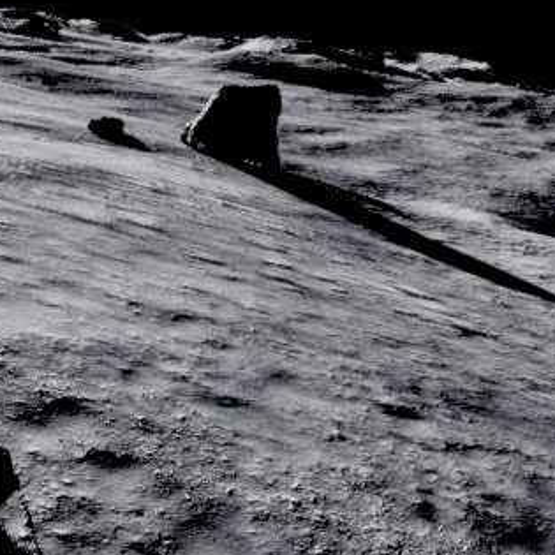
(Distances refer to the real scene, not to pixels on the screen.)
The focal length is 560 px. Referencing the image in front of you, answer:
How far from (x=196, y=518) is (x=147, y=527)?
0.56m

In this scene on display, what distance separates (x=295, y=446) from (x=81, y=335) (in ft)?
11.2

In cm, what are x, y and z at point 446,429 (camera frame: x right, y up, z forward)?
(277, -257, 971)

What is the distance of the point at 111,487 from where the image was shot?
5049 millimetres

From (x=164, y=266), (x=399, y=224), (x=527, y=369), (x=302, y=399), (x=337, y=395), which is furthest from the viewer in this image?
(x=399, y=224)

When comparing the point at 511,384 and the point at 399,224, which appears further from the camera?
the point at 399,224

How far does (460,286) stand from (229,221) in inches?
442

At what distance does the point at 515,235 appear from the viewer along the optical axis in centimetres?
4942

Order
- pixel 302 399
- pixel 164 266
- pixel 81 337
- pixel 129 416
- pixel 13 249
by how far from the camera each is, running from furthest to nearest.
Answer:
pixel 164 266 > pixel 13 249 > pixel 302 399 > pixel 81 337 > pixel 129 416

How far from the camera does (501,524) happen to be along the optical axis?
737 centimetres

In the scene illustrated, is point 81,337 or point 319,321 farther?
point 319,321

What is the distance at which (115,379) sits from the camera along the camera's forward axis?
276 inches

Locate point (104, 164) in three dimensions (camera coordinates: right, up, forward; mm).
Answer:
(-8249, 5254, 26879)

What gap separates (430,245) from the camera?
3663cm

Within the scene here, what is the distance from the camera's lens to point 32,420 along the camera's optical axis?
5.52m

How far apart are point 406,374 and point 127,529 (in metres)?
7.99

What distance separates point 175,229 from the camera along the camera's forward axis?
55.6ft

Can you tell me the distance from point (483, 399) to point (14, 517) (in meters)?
10.0

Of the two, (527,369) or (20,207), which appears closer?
(20,207)

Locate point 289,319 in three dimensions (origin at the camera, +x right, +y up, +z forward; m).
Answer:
(0.22, -0.95, 12.34)

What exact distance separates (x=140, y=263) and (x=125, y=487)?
785cm

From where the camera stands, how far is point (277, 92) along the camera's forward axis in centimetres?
4885

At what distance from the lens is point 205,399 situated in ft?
24.5
